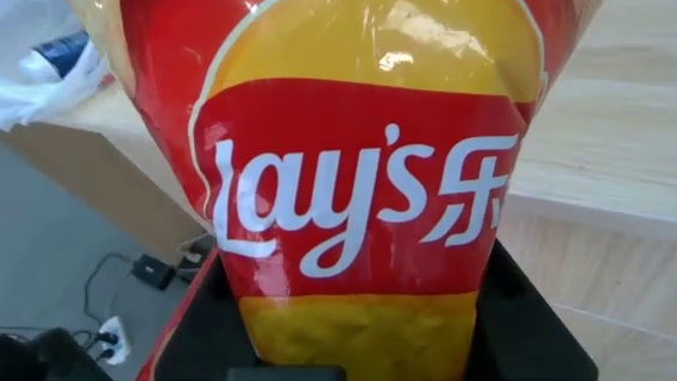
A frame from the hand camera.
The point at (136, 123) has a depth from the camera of 16.2 inches.
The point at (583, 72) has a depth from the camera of 10.5 inches.
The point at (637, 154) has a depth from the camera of 8.9 inches.
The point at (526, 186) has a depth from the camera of 9.1 inches.
